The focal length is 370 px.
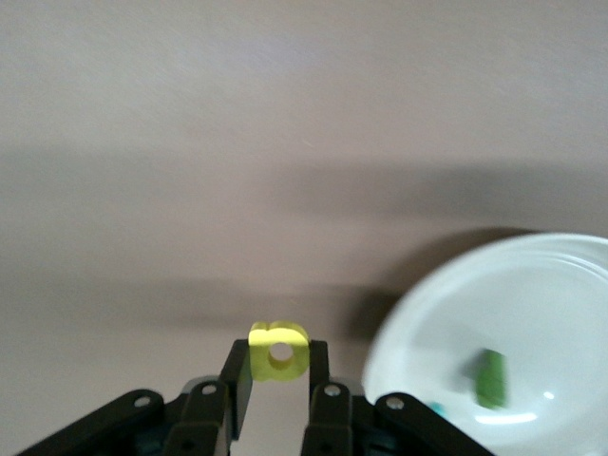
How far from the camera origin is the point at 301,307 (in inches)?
9.19

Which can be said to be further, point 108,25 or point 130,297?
point 130,297

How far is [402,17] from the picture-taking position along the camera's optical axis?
18.6 cm

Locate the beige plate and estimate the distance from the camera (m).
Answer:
(532, 304), 0.222 m

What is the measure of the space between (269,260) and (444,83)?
140 mm

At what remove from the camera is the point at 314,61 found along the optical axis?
0.635 ft

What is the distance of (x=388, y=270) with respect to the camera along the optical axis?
0.224 metres

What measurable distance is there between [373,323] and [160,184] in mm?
156

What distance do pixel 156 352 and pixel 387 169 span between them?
192 millimetres

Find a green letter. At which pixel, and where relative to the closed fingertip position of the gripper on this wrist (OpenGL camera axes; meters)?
[491, 379], offset (0.127, -0.035, -0.065)

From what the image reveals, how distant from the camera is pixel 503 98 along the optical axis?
19.5cm

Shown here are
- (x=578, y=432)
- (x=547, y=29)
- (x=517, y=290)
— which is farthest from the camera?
(x=578, y=432)

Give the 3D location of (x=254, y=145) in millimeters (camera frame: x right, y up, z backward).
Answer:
(-29, 47, -207)

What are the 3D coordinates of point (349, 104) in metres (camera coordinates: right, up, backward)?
(0.023, 0.068, -0.199)

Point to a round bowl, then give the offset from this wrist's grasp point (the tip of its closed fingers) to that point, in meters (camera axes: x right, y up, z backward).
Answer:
[437,351], offset (0.094, -0.019, -0.070)

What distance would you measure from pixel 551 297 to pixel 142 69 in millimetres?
270

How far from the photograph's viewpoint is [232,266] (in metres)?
0.227

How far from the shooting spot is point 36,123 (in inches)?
8.15

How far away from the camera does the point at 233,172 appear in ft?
0.693

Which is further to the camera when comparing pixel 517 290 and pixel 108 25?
pixel 517 290
